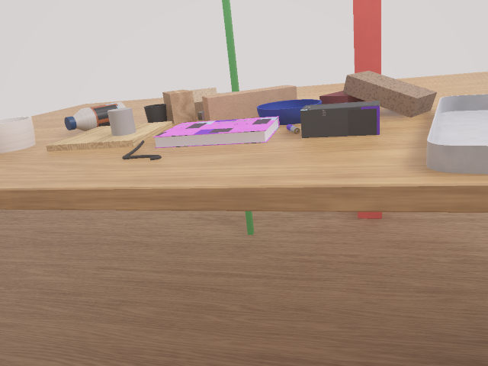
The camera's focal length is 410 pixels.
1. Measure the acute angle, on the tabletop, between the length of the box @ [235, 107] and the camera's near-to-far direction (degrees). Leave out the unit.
75
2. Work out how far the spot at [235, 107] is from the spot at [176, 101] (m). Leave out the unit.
0.142
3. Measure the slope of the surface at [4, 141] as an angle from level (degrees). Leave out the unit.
83
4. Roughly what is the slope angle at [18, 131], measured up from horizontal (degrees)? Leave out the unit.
86
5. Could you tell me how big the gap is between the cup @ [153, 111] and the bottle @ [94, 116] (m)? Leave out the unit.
0.055
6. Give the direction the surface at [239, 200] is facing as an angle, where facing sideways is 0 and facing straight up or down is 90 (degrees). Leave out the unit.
0
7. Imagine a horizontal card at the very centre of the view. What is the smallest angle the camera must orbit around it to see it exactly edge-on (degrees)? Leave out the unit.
17
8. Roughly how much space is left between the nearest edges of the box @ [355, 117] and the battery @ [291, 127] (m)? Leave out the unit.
0.009
